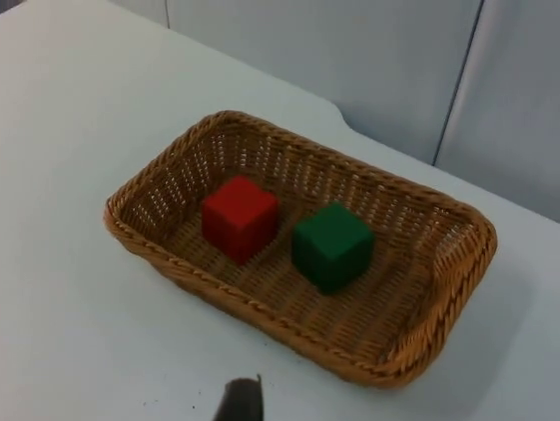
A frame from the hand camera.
How long is the basket seen at (420, 361) in reality? Use inches. No need to be exact. Return JSON.
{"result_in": 12}

Looking at this photo, what's the depth of the basket seen at (420, 361)? Use inches. No need to be exact. Return JSON.
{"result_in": 17}

